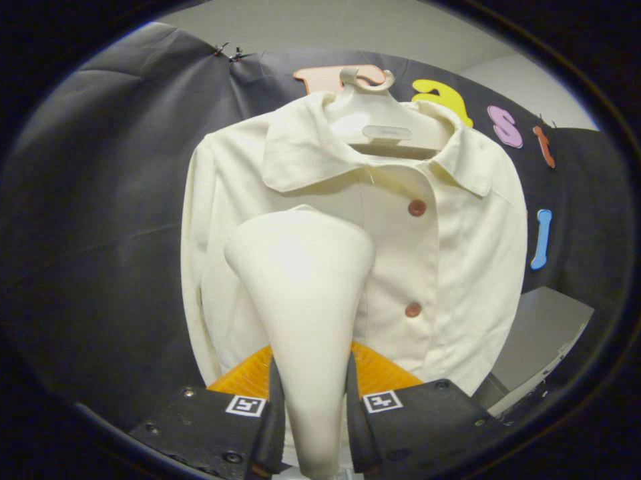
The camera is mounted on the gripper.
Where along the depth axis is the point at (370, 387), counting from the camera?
The camera is 0.073 m from the point at (370, 387).
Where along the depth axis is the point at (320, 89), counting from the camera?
The camera is 0.463 m from the point at (320, 89).
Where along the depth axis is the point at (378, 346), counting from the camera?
The camera is 0.162 m from the point at (378, 346).
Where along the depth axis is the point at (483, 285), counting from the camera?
The camera is 0.174 m from the point at (483, 285).
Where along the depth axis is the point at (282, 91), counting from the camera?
The camera is 0.461 m from the point at (282, 91).
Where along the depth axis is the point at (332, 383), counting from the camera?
The camera is 0.086 m from the point at (332, 383).
